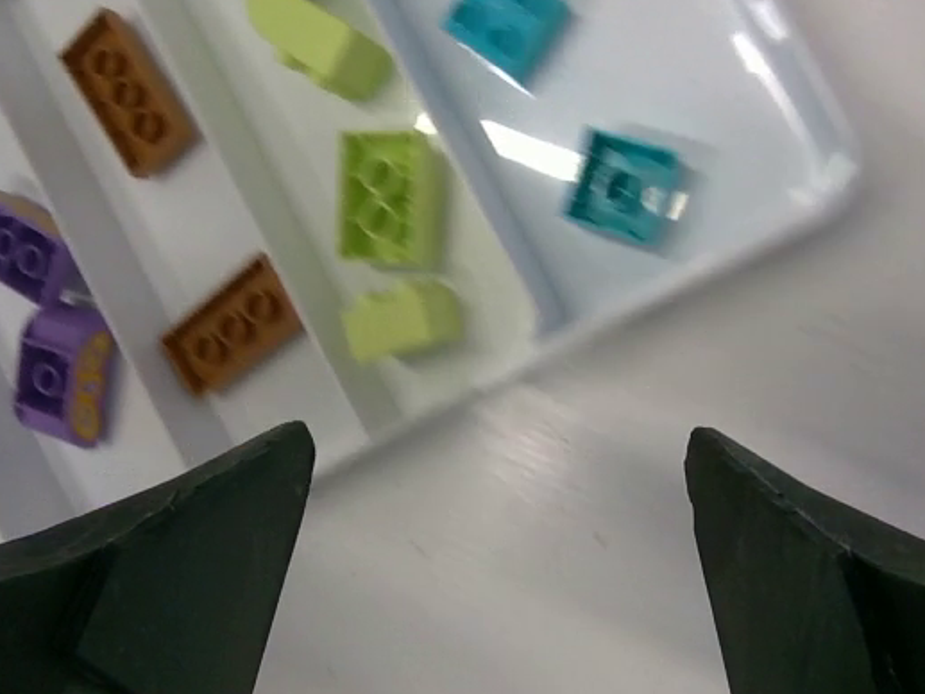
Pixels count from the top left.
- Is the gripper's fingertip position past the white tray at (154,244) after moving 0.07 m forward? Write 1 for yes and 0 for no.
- 0
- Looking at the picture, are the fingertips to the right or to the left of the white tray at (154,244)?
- right
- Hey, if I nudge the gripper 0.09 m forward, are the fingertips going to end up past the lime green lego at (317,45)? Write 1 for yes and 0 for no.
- 0
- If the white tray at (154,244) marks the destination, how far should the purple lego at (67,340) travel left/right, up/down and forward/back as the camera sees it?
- right by 0.036 m; up by 0.042 m; forward by 0.004 m
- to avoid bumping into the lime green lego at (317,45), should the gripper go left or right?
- right
